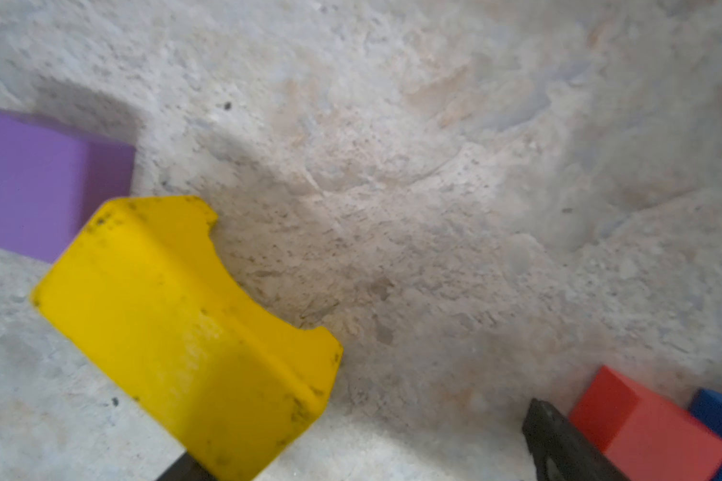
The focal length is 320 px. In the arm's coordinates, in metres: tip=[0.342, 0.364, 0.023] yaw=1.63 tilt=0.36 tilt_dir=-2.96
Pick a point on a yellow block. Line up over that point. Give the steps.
Yellow block: at (180, 324)
Spot straight below the gripper: (386, 413)
Offset right in the image ≈ -0.039 m
Offset up in the image ≈ 0.038 m
Image right, in the arm's axes = (cos(yaw), sin(yaw)) = (cos(1.63), sin(1.63)) = (-0.059, 0.998)
Image up, in the arm's axes = (-sin(yaw), cos(yaw)) = (-0.998, -0.059)
Move = offset right × image right + offset up × image up = -0.039 × (-0.059, 0.998) + 0.038 × (-0.998, -0.059) = (-0.036, -0.041) m
New position = tip + move = (0.342, 0.364) + (-0.036, -0.041) = (0.306, 0.323) m
Distance to move = √((-0.036)² + (-0.041)²) = 0.055 m
Lined up already (within 0.02 m)? 0.055 ≥ 0.02, so no
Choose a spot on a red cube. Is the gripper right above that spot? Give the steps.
Red cube: at (643, 429)
Spot straight below the gripper: (386, 413)
Offset right in the image ≈ 0.066 m
Offset up in the image ≈ 0.007 m, after correcting for the viewing angle (in raw pixels, the point is below the landing spot)
Image right, in the arm's axes = (cos(yaw), sin(yaw)) = (cos(1.63), sin(1.63)) = (-0.059, 0.998)
Image up, in the arm's axes = (-sin(yaw), cos(yaw)) = (-0.998, -0.059)
Move = offset right × image right + offset up × image up = 0.066 × (-0.059, 0.998) + 0.007 × (-0.998, -0.059) = (-0.011, 0.065) m
New position = tip + move = (0.342, 0.364) + (-0.011, 0.065) = (0.331, 0.429) m
Distance to move = √((-0.011)² + 0.065²) = 0.066 m
Lined up (within 0.02 m)? 0.066 ≥ 0.02, so no
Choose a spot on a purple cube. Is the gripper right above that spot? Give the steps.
Purple cube: at (31, 181)
Spot straight below the gripper: (386, 413)
Offset right in the image ≈ -0.081 m
Offset up in the image ≈ 0.065 m
Image right, in the arm's axes = (cos(yaw), sin(yaw)) = (cos(1.63), sin(1.63)) = (-0.059, 0.998)
Image up, in the arm's axes = (-sin(yaw), cos(yaw)) = (-0.998, -0.059)
Move = offset right × image right + offset up × image up = -0.081 × (-0.059, 0.998) + 0.065 × (-0.998, -0.059) = (-0.060, -0.085) m
New position = tip + move = (0.342, 0.364) + (-0.060, -0.085) = (0.282, 0.279) m
Distance to move = √((-0.060)² + (-0.085)²) = 0.104 m
Lined up (within 0.02 m)? 0.104 ≥ 0.02, so no
